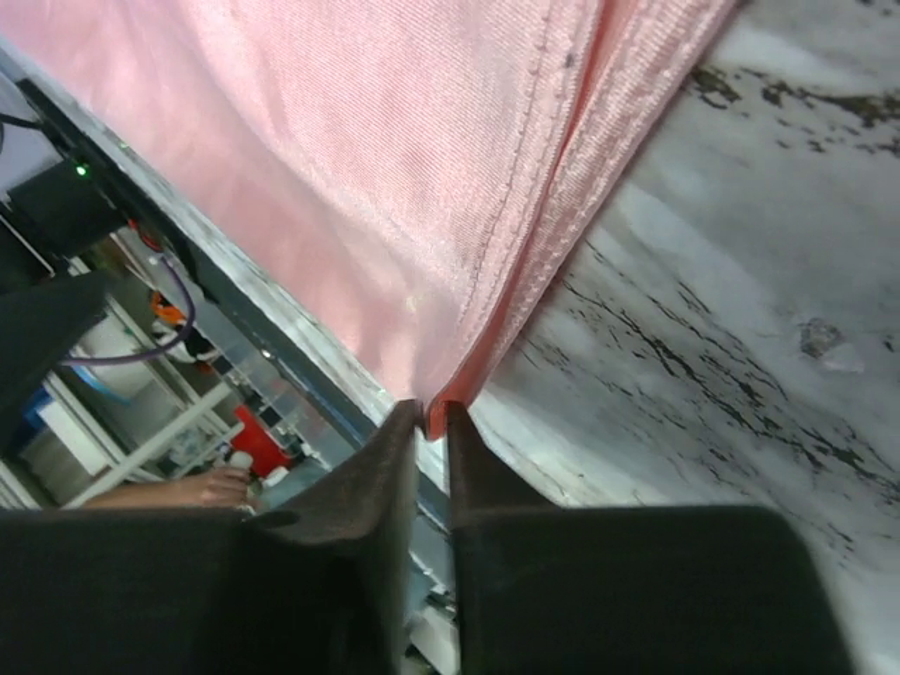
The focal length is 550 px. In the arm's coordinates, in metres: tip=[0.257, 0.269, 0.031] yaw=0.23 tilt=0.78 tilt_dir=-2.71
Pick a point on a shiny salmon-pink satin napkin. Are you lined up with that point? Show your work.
Shiny salmon-pink satin napkin: at (408, 158)
Going straight down, the gripper lands at: (431, 413)
Gap right in the image ≈ -0.013 m
Gap up in the image ≈ 0.071 m
Image right, in the arm's axes = (cos(yaw), sin(yaw)) = (cos(0.23), sin(0.23)) = (0.974, 0.228)
Image up, in the arm's axes = (-sin(yaw), cos(yaw)) = (-0.228, 0.974)
Move = gap right × image right + gap up × image up = -0.013 × (0.974, 0.228) + 0.071 × (-0.228, 0.974) = (-0.029, 0.066) m
Target = tip + move = (0.257, 0.269) + (-0.029, 0.066) = (0.228, 0.335) m
Distance to move = √((-0.029)² + 0.066²) = 0.072 m
Lined up (within 0.02 m)? 0.072 ≥ 0.02, so no
